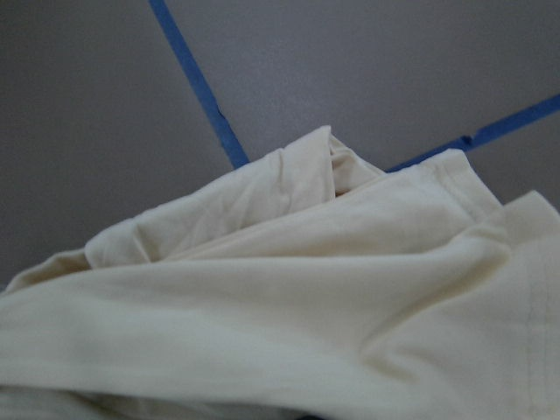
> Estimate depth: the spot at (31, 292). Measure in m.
0.193
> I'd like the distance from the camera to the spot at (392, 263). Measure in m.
0.197
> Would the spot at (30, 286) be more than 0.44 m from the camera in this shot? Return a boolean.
False
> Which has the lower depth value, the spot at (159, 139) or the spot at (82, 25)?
spot at (159, 139)
